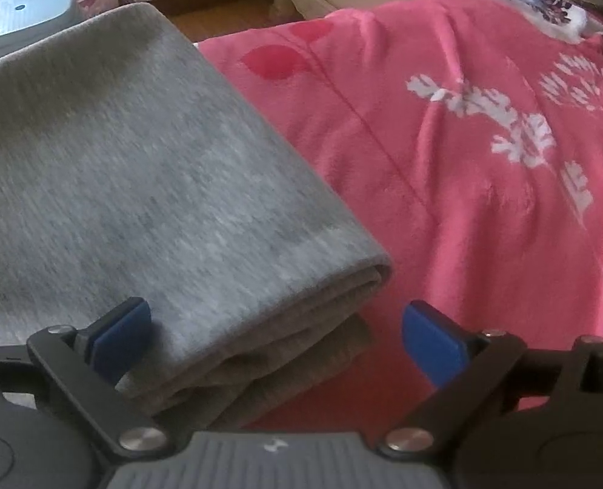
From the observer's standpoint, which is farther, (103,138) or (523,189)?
(523,189)

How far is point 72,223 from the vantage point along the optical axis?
0.556ft

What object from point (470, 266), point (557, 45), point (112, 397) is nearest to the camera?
point (112, 397)

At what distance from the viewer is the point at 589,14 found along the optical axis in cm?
47.0

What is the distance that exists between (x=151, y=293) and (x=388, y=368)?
10.9 centimetres

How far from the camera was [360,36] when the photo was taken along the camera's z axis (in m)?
0.34

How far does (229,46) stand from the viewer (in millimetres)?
319

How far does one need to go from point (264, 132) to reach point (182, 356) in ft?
0.34

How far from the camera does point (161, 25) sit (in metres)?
0.22

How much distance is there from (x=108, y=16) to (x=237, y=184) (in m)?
0.13

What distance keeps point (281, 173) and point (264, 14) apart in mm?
1198

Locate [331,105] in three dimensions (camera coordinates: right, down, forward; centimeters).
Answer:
(2.1, -9.1, 29.1)

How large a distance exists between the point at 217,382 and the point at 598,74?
48.2cm

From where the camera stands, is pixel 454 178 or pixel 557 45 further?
pixel 557 45

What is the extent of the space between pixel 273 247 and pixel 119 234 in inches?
2.41

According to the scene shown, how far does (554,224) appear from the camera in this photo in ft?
0.86

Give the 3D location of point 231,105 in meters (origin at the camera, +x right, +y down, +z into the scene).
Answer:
(-0.032, -0.064, 0.202)

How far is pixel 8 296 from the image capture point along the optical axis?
0.507 ft

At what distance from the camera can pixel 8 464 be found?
0.05 m

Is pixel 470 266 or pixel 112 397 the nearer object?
pixel 112 397

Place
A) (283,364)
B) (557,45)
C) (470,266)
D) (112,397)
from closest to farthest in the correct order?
1. (112,397)
2. (283,364)
3. (470,266)
4. (557,45)

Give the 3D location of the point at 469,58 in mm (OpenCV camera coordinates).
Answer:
(145, -155, 347)

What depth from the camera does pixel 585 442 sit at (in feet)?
0.18
